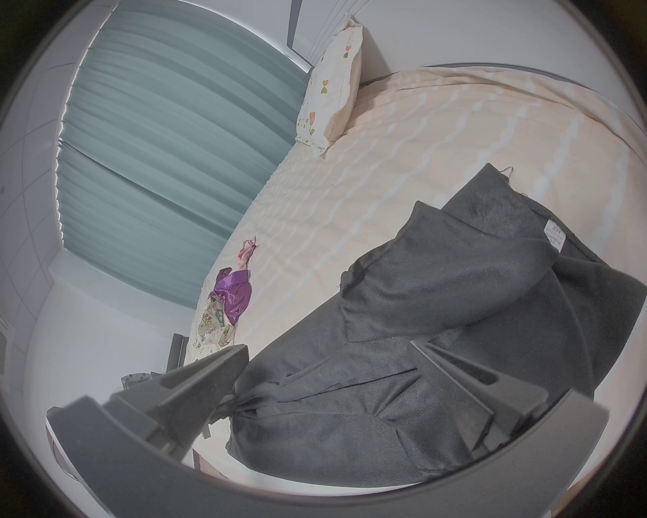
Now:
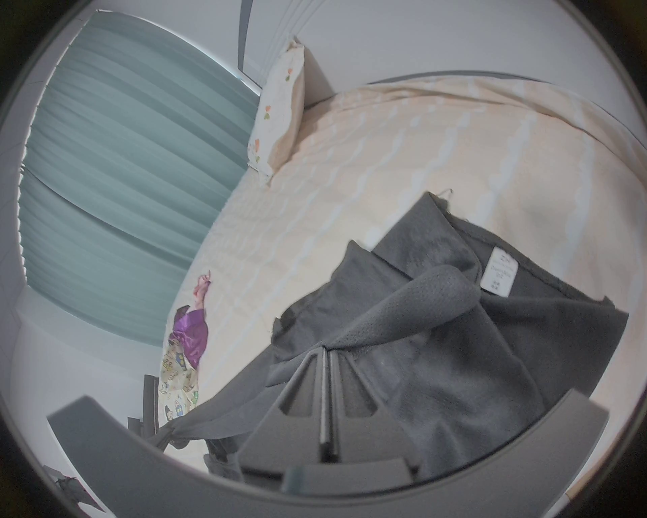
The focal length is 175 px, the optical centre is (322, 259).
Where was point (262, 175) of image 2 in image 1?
[315, 148]
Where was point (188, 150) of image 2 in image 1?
[234, 123]
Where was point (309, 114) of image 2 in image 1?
[364, 92]
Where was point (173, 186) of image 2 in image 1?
[218, 157]
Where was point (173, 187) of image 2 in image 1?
[219, 158]
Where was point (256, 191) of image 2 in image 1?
[308, 162]
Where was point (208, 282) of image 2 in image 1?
[254, 246]
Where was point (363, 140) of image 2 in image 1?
[425, 119]
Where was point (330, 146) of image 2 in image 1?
[390, 122]
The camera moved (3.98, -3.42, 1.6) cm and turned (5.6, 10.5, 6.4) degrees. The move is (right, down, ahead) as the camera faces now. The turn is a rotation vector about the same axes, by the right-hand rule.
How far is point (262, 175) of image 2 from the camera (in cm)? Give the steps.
Match in image 1: (315, 148)
Lens distortion: too large to triangulate
Estimated depth: about 52.6 cm
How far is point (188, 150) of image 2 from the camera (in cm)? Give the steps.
Match in image 1: (234, 123)
Lens distortion: too large to triangulate
Estimated depth: about 98.4 cm
